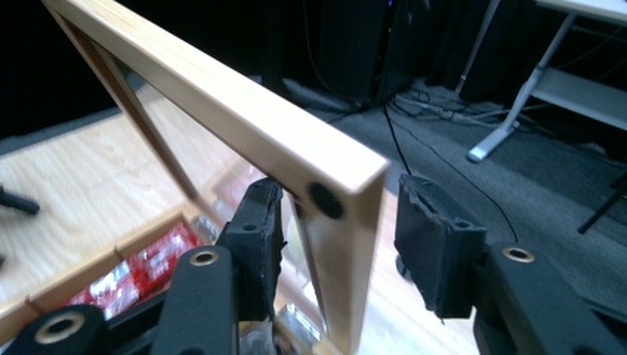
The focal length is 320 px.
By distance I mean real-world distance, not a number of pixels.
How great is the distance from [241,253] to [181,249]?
283mm

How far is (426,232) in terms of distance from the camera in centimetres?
7.9

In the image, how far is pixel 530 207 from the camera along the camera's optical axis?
1.38 metres

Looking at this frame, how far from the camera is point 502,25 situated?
1.67 m

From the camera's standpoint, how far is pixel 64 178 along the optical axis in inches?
18.02

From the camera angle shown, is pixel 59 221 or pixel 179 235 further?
pixel 59 221

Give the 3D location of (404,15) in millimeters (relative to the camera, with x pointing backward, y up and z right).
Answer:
(-1467, 743, 419)

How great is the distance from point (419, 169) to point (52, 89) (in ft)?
4.73

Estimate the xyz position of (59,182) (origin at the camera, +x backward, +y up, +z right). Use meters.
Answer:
(-0.451, -0.007, -0.358)

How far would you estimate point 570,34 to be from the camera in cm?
148.7

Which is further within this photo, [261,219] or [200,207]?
[200,207]

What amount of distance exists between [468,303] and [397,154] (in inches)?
61.81

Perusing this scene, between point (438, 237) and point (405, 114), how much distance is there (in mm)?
1897

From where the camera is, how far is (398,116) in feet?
6.06

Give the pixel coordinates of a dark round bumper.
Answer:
(326, 200)

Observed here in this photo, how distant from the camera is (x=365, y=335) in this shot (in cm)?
33.1

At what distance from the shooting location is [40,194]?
433 mm

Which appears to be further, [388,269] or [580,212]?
[580,212]
